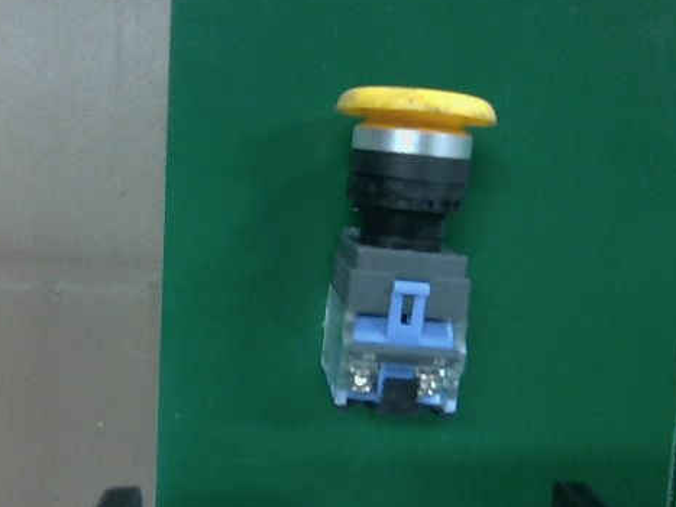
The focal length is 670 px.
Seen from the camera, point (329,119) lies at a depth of 7.1 inches.
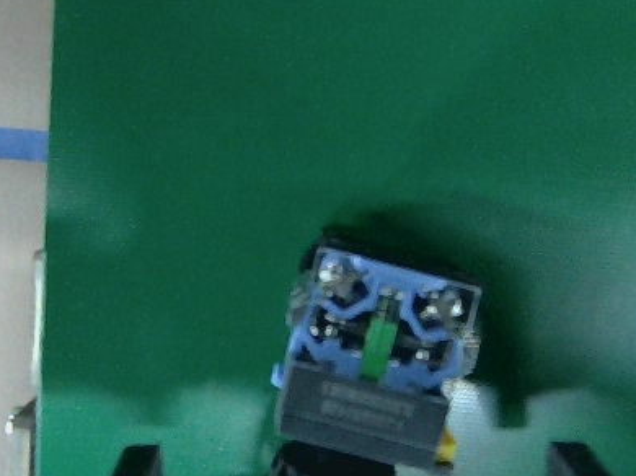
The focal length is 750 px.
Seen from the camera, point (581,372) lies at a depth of 7.0 inches.
